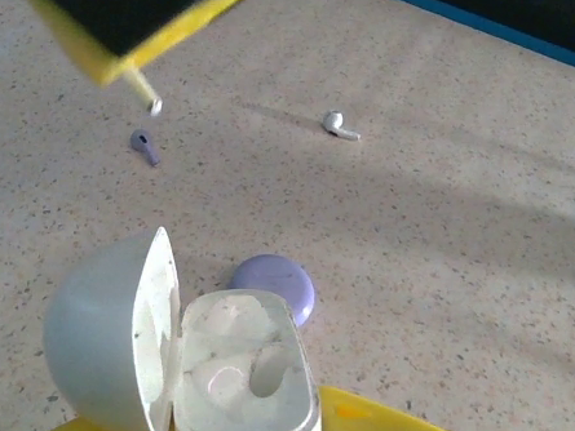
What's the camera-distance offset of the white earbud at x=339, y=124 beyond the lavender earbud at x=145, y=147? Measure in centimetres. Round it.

7 cm

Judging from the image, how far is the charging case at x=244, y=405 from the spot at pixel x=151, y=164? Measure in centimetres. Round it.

31 cm

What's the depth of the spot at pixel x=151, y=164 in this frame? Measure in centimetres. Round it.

35 cm

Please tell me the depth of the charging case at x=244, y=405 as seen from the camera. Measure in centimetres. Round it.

7 cm

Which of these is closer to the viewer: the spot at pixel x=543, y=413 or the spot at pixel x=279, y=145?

the spot at pixel x=543, y=413

